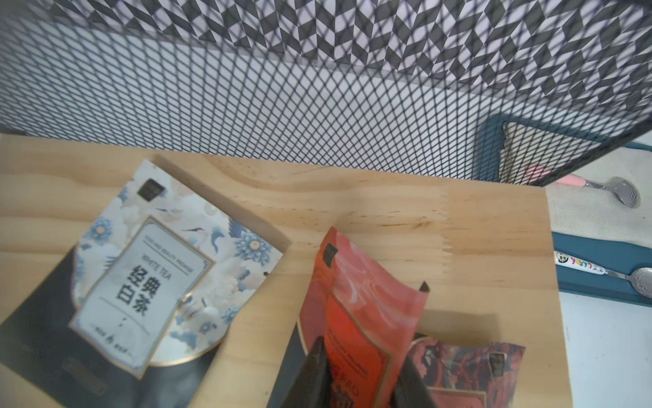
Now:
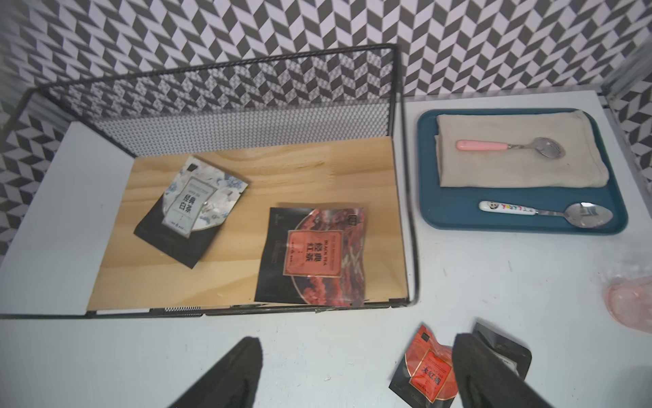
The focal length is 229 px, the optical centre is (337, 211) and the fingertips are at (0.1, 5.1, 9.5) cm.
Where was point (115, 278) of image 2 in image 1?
out of view
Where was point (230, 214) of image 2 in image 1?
[241, 313]
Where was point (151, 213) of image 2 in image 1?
[44, 294]
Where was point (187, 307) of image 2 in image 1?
out of view
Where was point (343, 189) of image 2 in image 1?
[470, 285]
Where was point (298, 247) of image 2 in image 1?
out of view
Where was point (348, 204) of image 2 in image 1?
[483, 321]
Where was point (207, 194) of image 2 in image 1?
[189, 275]
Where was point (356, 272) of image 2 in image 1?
out of view
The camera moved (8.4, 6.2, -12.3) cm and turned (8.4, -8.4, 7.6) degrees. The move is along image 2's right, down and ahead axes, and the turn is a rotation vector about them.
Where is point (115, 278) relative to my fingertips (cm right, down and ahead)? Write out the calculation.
Same point in image 1: out of view, so can't triangulate
Estimated depth ≈ 21.6 cm
Right of the camera ≈ -21.1 cm
Down from the camera ≈ 5.9 cm
From the fingertips = (right, down, depth) − fingertips = (-21.1, 5.9, 21.6) − (0.1, 5.1, 9.5) = (-21.2, 0.8, 12.1) cm
Between the fingers? no
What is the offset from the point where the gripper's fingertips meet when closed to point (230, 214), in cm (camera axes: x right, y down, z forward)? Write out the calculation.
Same point in image 1: (241, 313)
Lens distortion: small
Without the rotation = (241, 313) rotated by (-8.4, 8.4, -7.6) degrees = (289, 361)
Disparity in y = 361 − 214 = 147 px
Pixels from centre = 361 − 211 = 150 px
Depth = (focal length × move down − pixels from centre × move ahead) / disparity = (229 × 6.2 − 150 × (-12.3)) / 147 = (1419.8 − (-1845)) / 147 = 3264.8 / 147 = 22.2 cm
Right of the camera ≈ -10.5 cm
Down from the camera ≈ 0.2 cm
From the fingertips = (right, down, depth) − fingertips = (-10.5, 0.2, 22.2) − (0.1, 5.1, 9.5) = (-10.6, -4.9, 12.7) cm
Between the fingers? no
